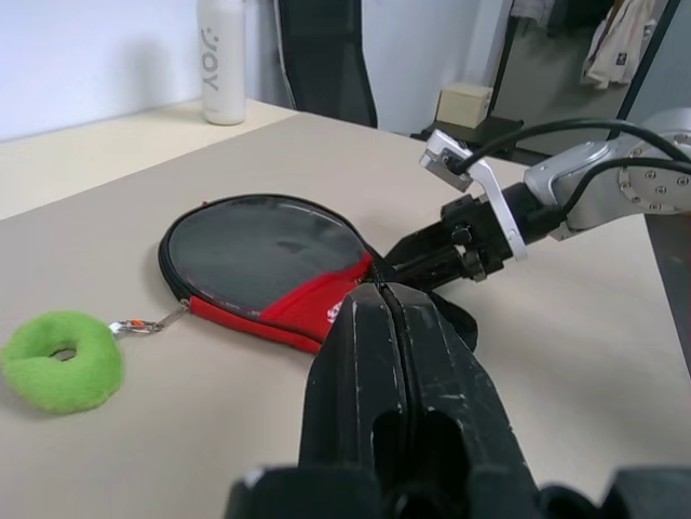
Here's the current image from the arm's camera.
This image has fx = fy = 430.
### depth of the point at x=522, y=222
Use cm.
28.9cm.

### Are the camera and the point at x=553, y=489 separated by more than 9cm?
Nope.

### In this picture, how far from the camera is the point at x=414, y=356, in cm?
6.7cm.

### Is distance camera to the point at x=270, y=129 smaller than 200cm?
Yep.

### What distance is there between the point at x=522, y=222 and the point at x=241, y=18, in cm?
58.0cm.

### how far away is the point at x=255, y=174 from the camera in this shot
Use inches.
21.3in.

